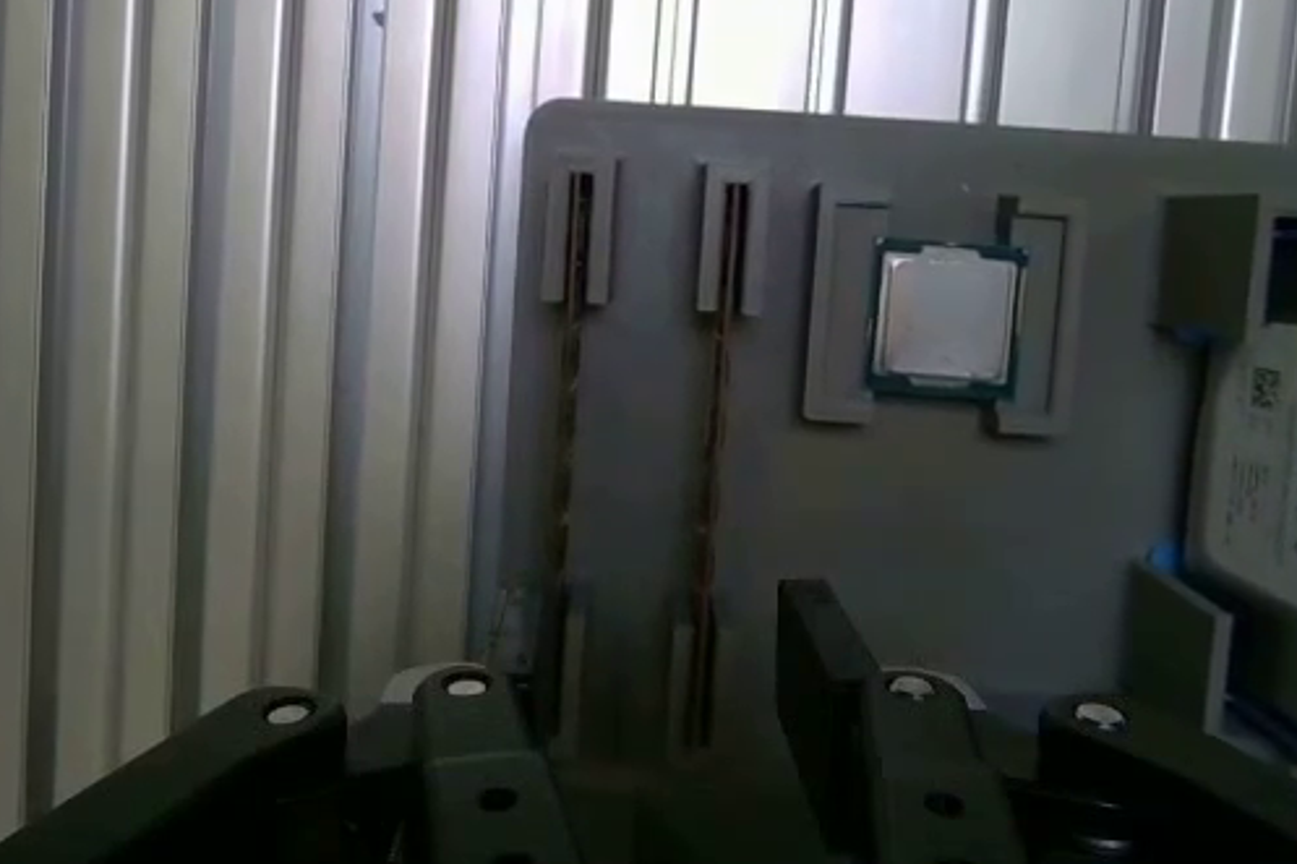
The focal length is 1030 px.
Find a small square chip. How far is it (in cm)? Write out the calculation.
Pixel: (946, 301)
Edge pixels: (938, 394), (953, 243)
Span in pixels = sqrt((953 - 938)^2 + (394 - 243)^2) = 152 px
Actual span: about 3.6 cm
Distance from the camera = focal length * actual span / span in pixels = 1030 * 3.6 / 152 = 24.4 cm
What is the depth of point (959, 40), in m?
0.259
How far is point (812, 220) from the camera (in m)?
0.253
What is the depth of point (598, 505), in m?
0.261
